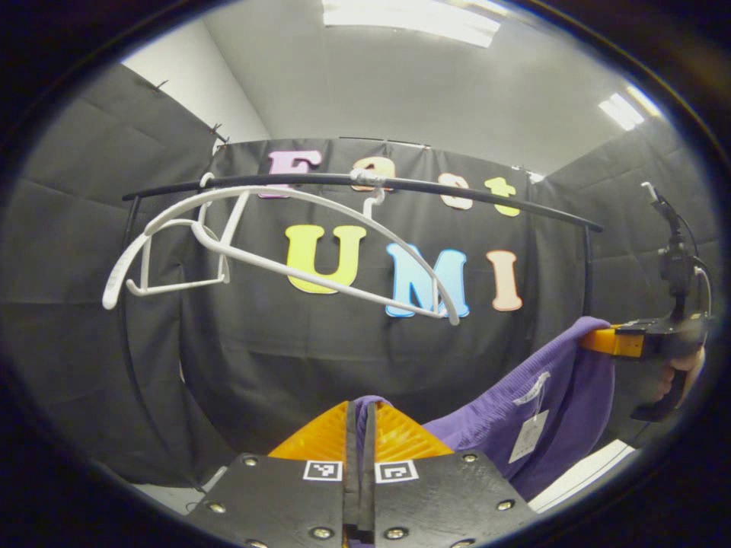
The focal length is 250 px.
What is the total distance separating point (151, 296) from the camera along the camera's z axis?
0.653m

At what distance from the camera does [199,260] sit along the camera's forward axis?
2.861 ft

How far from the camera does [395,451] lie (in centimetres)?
7.6

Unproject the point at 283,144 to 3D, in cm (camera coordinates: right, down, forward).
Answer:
(-43.5, -81.1, 110.0)

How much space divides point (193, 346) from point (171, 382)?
8.37 inches

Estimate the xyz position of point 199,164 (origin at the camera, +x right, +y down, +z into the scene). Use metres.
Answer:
(-0.855, -0.662, 0.933)

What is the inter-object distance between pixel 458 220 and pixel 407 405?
3.085 feet

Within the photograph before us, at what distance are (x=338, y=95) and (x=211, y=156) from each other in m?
1.593

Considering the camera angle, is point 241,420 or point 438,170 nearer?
point 241,420

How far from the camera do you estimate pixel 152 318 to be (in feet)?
2.102

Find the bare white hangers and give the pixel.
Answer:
(281,243)

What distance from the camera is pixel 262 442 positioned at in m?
0.737

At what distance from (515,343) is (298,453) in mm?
1179

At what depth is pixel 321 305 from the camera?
897mm

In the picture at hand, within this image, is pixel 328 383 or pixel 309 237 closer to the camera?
pixel 328 383

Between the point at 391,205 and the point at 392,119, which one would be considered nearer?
the point at 391,205

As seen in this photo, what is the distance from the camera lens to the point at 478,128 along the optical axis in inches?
82.18

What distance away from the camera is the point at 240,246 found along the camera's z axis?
939 millimetres
